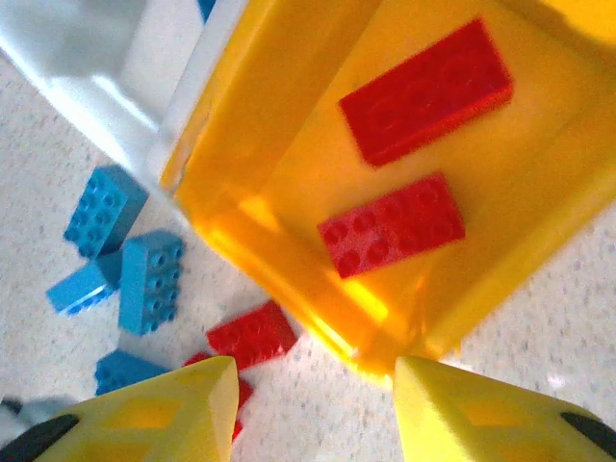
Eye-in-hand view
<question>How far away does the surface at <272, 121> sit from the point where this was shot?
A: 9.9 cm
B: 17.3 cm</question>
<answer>B</answer>
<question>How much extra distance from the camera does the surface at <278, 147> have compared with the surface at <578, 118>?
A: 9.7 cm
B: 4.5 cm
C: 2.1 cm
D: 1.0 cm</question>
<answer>B</answer>
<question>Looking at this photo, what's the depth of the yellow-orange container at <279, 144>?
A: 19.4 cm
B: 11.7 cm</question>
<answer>A</answer>
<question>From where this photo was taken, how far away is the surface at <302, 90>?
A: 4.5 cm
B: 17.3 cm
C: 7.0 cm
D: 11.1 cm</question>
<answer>B</answer>
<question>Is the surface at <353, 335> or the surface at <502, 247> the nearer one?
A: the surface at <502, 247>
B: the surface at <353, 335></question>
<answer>A</answer>
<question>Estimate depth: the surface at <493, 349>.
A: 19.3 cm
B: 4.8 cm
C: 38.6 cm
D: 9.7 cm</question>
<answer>A</answer>
